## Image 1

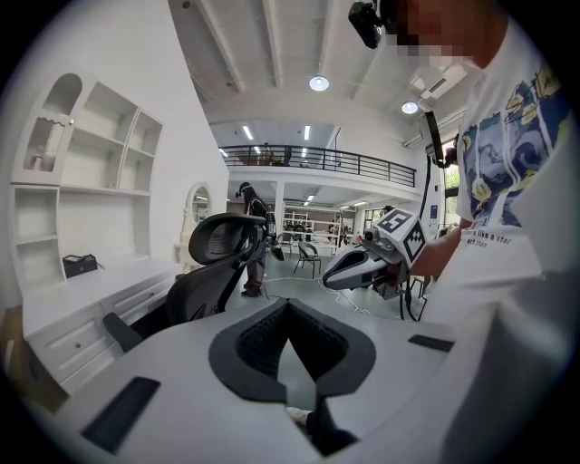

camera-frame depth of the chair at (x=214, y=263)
0.35 m
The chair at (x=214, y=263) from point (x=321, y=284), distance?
2.32 m
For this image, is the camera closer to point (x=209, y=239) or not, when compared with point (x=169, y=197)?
Yes
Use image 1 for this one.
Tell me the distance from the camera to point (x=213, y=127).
4.28 m
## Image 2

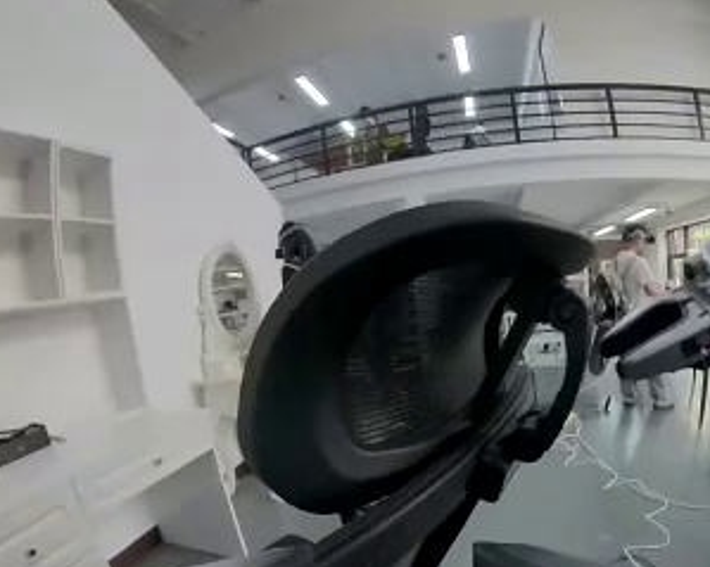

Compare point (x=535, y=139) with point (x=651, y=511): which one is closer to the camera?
Point (x=651, y=511)
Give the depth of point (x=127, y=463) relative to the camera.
0.95 m
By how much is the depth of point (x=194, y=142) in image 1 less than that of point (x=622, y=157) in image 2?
2.36 m
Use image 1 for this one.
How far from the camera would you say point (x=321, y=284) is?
2.35 m
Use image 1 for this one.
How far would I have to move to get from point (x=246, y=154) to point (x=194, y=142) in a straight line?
3.37 m
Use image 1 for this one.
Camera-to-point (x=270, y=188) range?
4.77 m
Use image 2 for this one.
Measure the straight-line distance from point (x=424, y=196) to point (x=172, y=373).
3.71 m
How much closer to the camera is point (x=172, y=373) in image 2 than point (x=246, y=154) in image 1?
2.49 m
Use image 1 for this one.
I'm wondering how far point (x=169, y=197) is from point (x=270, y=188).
3.83 m
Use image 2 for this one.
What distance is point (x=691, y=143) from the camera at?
3.38 m
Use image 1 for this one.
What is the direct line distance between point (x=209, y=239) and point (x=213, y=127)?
6.44 m
